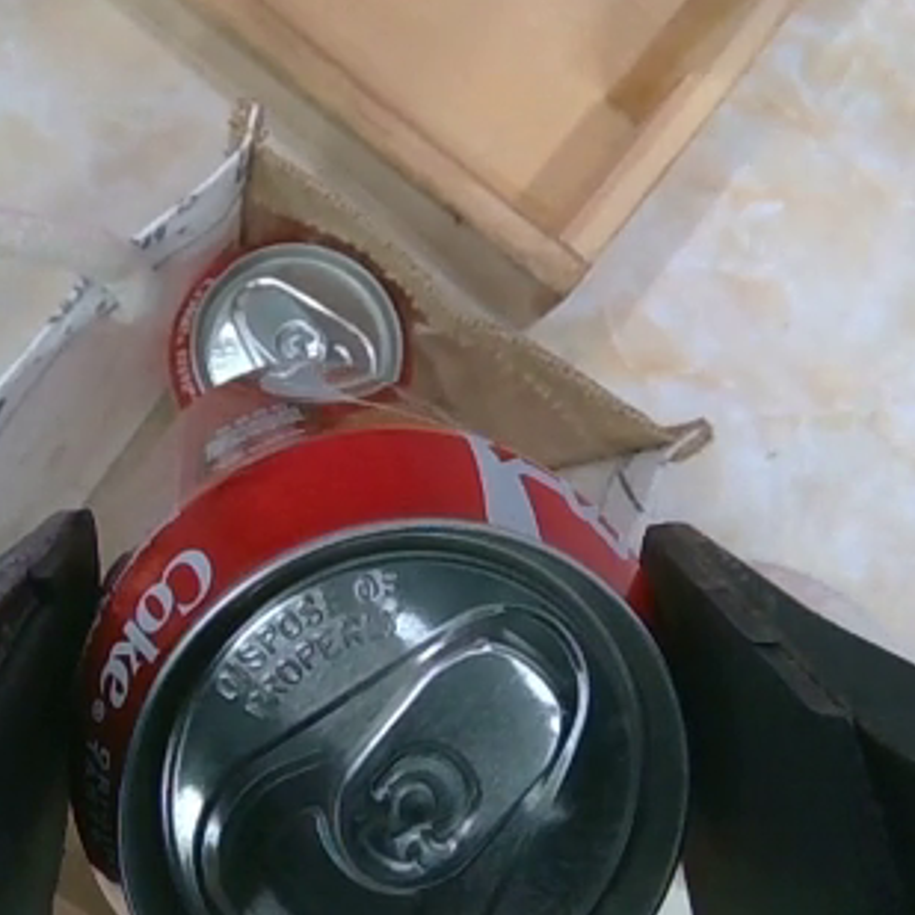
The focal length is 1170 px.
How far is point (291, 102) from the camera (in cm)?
39.2
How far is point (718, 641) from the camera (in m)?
0.105
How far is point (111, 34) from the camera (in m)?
0.424
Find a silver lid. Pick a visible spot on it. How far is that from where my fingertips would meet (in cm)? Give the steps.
Where the fingertips would meet: at (388, 526), depth: about 14.9 cm
Silver lid: at (427, 759), depth: about 10.6 cm
Forward = object depth - fingertip depth = 10.6 - 14.9 = -4.3 cm
Right of the fingertips: about 0.5 cm
Down from the fingertips: about 1.5 cm
Total distance = sqrt(forward^2 + right^2 + down^2) = sqrt((-4.3)^2 + 0.5^2 + 1.5^2) = 4.6 cm
